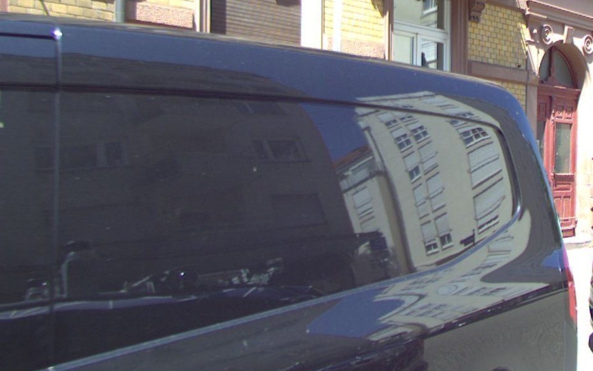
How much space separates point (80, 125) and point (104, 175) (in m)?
0.10

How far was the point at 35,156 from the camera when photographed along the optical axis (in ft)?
3.89

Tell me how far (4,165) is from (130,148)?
0.69 ft

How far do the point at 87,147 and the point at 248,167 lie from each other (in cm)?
34

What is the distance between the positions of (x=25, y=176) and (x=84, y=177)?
103 mm

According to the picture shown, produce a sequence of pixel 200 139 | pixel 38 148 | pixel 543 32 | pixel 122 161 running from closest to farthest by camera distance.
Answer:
1. pixel 38 148
2. pixel 122 161
3. pixel 200 139
4. pixel 543 32

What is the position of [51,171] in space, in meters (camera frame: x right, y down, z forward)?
(-0.46, -0.03, 1.27)

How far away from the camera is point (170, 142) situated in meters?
1.36

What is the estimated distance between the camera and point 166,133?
1.40 m

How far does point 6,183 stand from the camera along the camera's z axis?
1.20 metres

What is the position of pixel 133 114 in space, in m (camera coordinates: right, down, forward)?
(-0.33, -0.14, 1.36)

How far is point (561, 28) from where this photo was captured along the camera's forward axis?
9.73 m

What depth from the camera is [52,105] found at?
1246 mm

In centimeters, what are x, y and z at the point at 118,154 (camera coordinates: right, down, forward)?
(-35, -6, 132)

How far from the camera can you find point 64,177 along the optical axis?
1260 mm

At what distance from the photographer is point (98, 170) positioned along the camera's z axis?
4.28ft

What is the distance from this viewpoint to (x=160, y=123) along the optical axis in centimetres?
138

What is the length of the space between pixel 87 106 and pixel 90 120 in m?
0.05

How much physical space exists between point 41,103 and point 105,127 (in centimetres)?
12

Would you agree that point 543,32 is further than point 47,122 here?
Yes

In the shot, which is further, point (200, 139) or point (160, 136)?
point (200, 139)

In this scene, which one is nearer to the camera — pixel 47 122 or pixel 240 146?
pixel 47 122

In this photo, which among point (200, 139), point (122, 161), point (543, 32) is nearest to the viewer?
point (122, 161)
